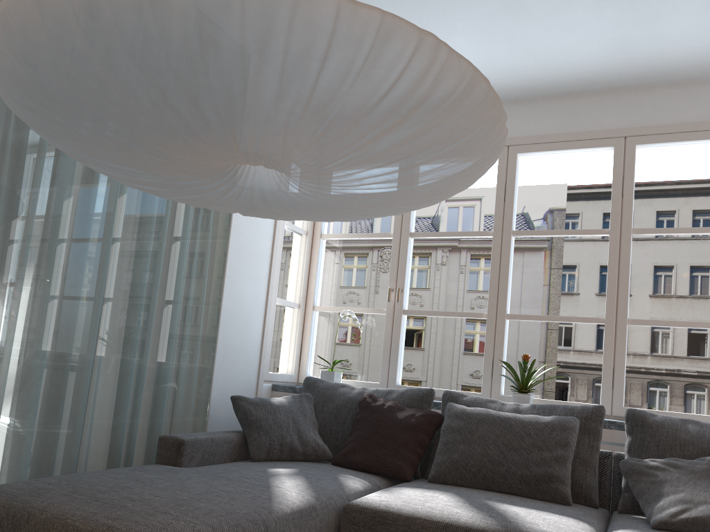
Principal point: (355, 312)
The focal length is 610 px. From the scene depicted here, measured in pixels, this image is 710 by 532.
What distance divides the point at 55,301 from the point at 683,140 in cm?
340

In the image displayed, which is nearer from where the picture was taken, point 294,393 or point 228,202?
point 228,202

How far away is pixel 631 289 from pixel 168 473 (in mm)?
57662

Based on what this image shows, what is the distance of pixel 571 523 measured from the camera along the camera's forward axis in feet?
7.69

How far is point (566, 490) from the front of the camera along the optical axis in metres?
2.70

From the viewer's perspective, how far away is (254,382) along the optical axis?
154 inches

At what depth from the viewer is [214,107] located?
4.49 ft

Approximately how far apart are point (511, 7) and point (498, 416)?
202cm

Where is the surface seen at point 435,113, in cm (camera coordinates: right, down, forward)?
(19, -46, 143)

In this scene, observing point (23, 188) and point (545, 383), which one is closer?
point (23, 188)

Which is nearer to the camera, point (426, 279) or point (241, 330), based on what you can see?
point (241, 330)

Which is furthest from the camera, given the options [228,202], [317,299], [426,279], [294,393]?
[426,279]

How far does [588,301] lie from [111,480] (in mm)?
58517

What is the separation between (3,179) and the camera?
2.35 m

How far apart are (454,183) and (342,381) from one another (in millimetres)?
2561

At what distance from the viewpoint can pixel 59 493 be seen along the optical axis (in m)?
2.02

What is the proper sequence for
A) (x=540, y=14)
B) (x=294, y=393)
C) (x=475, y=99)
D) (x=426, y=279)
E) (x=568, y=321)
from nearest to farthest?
(x=475, y=99) → (x=540, y=14) → (x=568, y=321) → (x=294, y=393) → (x=426, y=279)

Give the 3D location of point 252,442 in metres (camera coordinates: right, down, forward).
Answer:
(-0.52, 0.66, 3.12)

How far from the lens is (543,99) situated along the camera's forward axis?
12.8ft

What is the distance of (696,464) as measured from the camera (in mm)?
2581

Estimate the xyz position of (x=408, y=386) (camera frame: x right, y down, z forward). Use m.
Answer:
(0.35, 0.49, 4.01)

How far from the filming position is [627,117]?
3657 mm

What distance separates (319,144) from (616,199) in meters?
2.68
